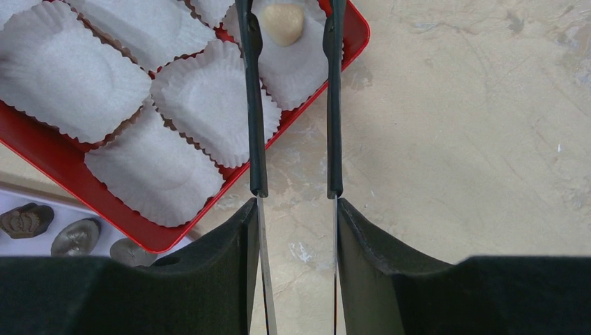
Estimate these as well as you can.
**Mirror this picture across its horizontal midline: is the red box at (44, 146) now left or right of centre?**
left

**To move the chocolate at (25, 221) farther from the frame's centre, would a left or right pan of the camera help?**
right

**To shove the red box at (44, 146) toward the middle of the image, which side of it do you press on, left or right?**
left

